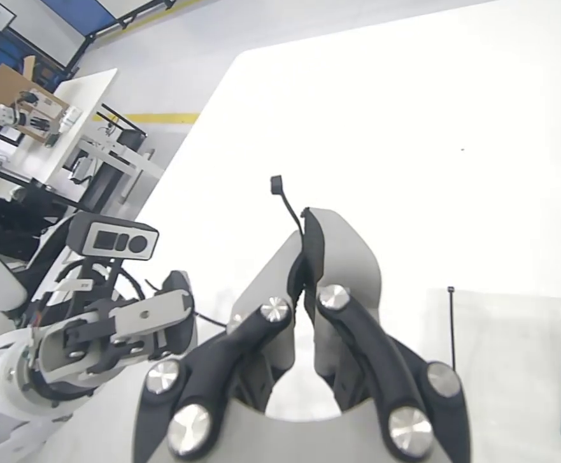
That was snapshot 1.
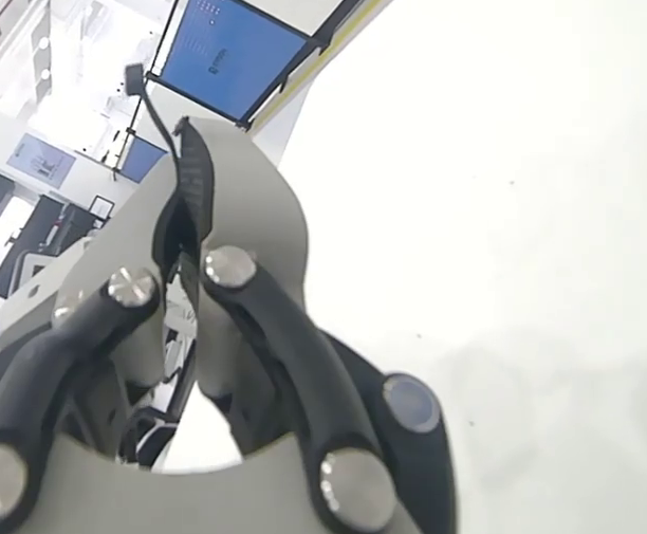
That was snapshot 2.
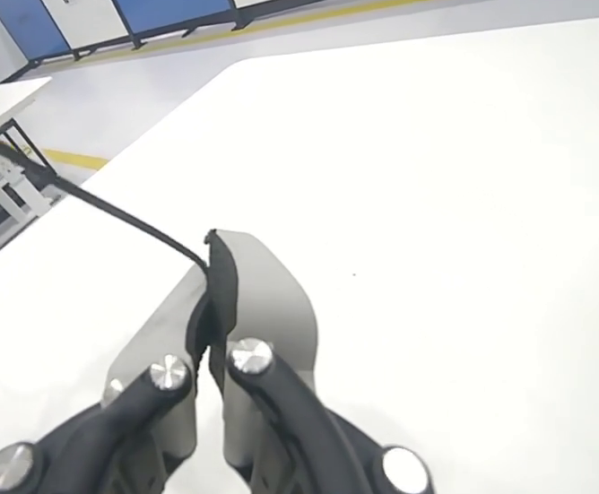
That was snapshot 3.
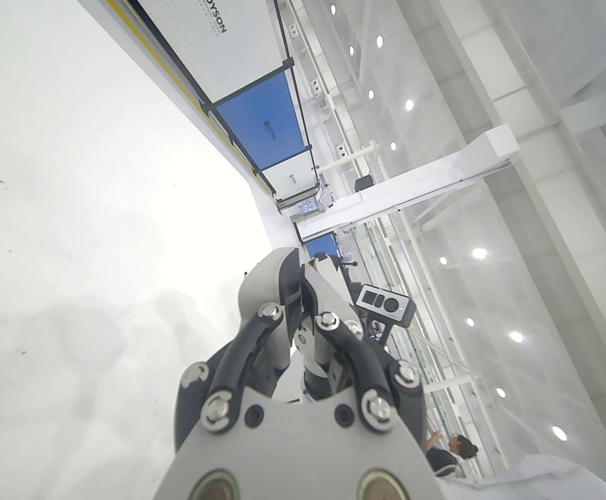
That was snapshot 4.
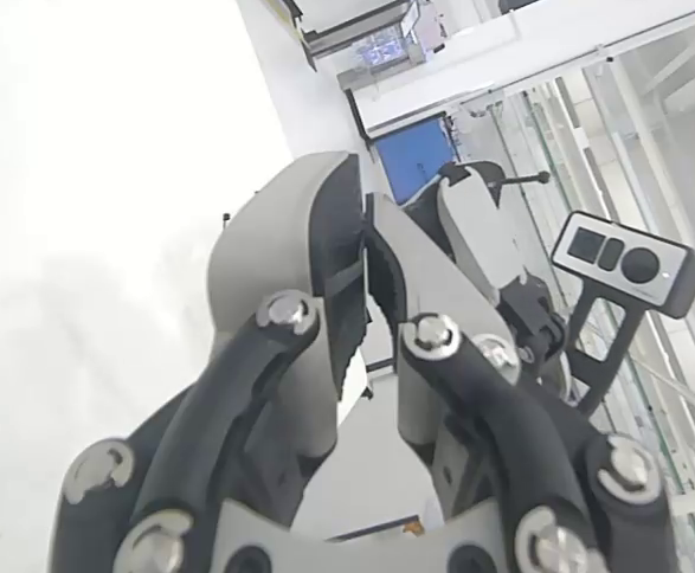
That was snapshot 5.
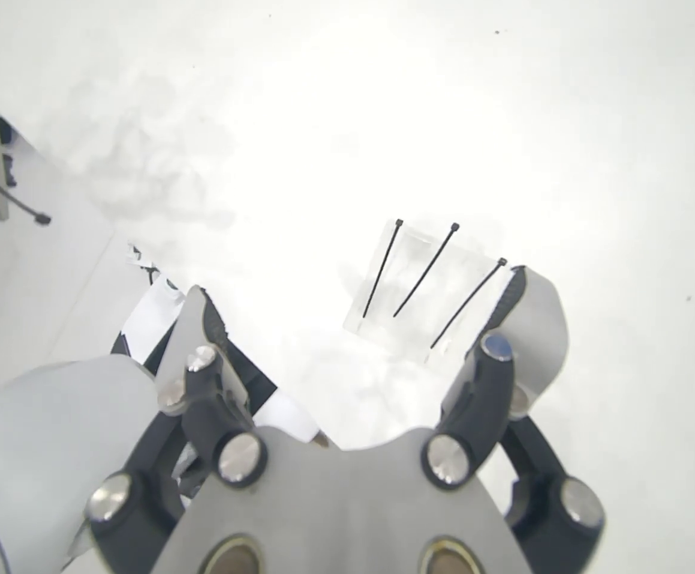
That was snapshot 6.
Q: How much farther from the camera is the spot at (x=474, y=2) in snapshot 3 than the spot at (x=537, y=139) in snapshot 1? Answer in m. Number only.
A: 1.67
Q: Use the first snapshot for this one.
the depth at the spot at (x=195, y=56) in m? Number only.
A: 2.52
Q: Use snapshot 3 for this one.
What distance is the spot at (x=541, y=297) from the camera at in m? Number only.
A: 0.22
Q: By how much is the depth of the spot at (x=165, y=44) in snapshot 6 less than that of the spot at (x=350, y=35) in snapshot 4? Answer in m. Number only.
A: 4.06
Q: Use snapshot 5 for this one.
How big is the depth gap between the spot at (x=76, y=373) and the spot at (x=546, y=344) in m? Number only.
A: 0.06
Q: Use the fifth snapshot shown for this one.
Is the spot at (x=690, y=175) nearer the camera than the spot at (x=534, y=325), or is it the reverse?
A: spot at (x=534, y=325)
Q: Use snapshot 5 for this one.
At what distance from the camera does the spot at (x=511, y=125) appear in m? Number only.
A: 4.52
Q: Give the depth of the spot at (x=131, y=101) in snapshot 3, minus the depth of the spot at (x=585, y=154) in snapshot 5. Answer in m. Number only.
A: -1.98
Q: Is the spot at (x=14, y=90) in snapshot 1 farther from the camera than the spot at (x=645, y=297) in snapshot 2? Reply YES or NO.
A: YES
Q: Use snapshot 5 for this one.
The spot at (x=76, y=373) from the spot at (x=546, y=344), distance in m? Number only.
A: 0.21
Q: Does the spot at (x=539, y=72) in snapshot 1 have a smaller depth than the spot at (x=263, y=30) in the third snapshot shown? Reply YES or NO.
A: YES
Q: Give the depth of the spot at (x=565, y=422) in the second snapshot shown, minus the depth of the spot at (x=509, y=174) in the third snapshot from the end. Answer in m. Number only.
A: -2.71
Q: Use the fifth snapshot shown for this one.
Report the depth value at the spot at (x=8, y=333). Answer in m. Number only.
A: 0.23
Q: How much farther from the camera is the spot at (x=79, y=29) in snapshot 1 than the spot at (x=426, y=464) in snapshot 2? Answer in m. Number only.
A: 4.17
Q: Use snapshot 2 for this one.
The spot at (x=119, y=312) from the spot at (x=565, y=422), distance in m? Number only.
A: 0.17
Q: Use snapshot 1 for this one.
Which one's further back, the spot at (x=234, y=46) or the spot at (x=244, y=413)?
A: spot at (x=234, y=46)
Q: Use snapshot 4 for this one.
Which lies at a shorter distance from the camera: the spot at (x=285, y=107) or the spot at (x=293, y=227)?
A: spot at (x=285, y=107)
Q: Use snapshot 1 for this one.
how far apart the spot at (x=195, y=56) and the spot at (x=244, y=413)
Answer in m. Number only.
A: 2.97
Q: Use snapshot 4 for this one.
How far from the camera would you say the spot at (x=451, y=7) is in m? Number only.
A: 2.81
